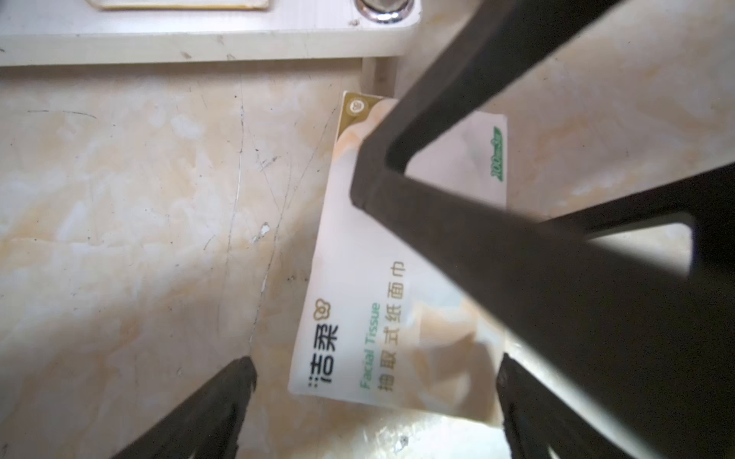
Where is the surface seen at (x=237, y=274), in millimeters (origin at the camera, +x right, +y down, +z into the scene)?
(-82, 28, 160)

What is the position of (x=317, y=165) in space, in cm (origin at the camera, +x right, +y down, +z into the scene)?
(-3.7, -4.0, 17.9)

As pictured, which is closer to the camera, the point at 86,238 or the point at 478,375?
the point at 478,375

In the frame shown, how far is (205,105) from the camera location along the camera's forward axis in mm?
187

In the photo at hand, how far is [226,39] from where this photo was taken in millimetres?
126

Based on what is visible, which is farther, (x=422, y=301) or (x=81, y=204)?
(x=81, y=204)

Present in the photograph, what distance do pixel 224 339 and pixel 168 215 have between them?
0.084 m

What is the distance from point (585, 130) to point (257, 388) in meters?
0.277

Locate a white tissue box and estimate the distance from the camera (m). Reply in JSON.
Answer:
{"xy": [358, 318], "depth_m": 0.102}

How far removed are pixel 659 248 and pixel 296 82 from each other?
0.277m

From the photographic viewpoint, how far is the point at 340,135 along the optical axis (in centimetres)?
12.4

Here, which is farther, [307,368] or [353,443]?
[353,443]

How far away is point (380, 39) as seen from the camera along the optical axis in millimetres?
132

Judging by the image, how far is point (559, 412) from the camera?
0.218ft

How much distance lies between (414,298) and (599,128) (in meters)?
0.204

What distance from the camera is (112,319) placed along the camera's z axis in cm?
15.1

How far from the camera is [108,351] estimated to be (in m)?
0.147

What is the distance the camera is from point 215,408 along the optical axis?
78 mm
